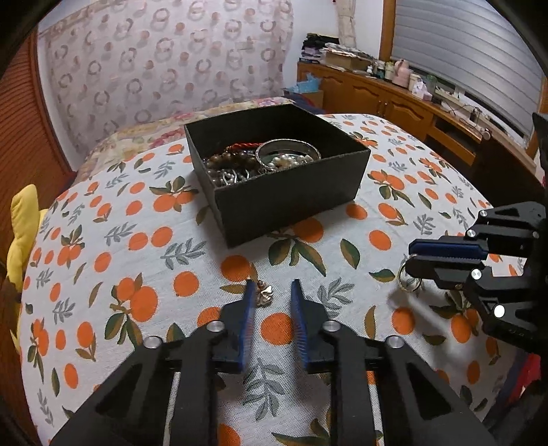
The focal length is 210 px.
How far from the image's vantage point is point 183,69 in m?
1.301

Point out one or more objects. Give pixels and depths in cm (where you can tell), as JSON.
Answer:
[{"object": "small gold charm", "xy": [265, 294], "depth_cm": 13.3}, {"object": "wooden sideboard", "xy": [393, 100], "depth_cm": 104.1}, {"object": "orange-print tablecloth", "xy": [144, 240], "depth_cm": 15.9}, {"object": "silver bangle", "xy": [287, 151]}, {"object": "black box", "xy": [281, 191], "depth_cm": 13.7}, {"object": "gold ring", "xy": [409, 280]}]

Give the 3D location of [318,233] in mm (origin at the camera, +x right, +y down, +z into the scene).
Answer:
(36, 0, 168)

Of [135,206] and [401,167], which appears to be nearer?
[135,206]

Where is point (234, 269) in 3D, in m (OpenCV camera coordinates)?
(-0.028, 0.025, 0.145)

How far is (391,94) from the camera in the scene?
3.377 feet

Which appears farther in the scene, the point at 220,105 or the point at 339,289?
the point at 220,105

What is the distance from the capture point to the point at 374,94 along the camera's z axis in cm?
115.7

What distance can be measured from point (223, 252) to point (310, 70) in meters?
2.180

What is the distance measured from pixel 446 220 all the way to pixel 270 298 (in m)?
0.217

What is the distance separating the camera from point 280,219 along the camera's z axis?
6.30 inches

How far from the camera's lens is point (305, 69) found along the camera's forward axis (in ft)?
5.360

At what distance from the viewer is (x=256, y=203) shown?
0.134 meters

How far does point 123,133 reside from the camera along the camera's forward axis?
3.044 ft

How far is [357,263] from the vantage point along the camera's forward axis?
0.493 feet

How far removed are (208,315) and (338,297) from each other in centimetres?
8.6

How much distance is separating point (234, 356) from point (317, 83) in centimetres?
208.5

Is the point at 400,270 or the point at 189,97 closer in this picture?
the point at 400,270
